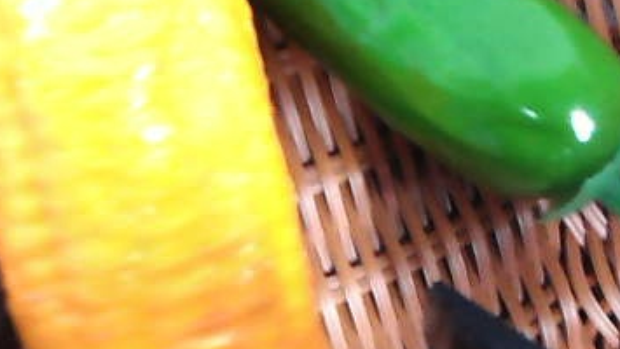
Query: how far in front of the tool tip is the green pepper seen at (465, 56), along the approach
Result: 0.017 metres
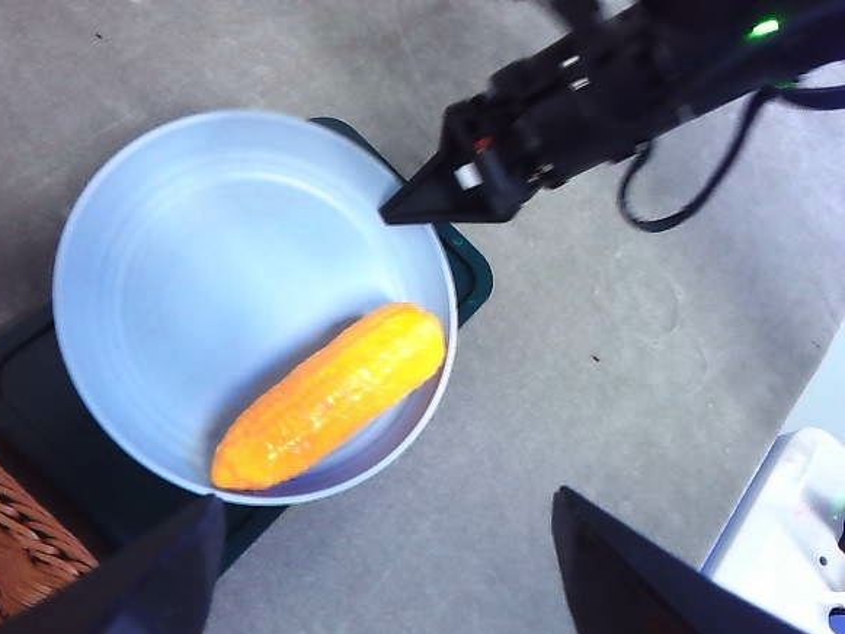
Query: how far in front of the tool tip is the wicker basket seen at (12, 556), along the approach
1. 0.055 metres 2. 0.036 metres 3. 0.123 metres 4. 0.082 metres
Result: 3. 0.123 metres
